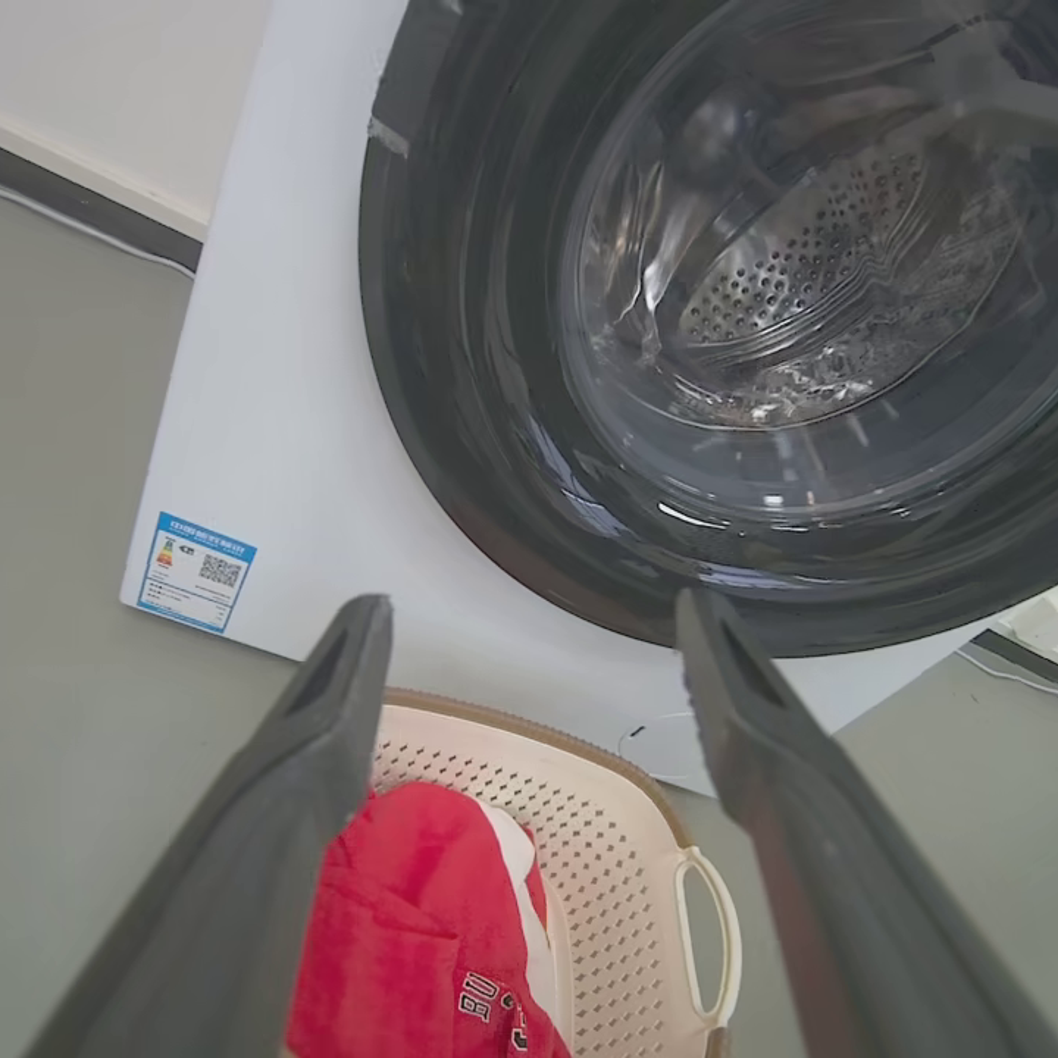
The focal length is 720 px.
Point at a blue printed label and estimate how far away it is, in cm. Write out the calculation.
Position in the image: (202, 560)
Endpoints: (149, 558), (238, 593)
Apparent size = sqrt((238 - 149)**2 + (593 - 558)**2) = 96 px
Physical size ~ 7.0 cm
Depth = focal length * physical size / apparent size = 720 * 7.0 / 96 = 52.5 cm
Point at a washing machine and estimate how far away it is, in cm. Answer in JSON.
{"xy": [789, 303], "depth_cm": 42.3}
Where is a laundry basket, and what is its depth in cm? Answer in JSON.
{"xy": [620, 857], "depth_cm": 54.7}
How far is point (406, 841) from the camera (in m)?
0.507
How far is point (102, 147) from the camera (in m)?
0.981
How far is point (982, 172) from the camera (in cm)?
34.8
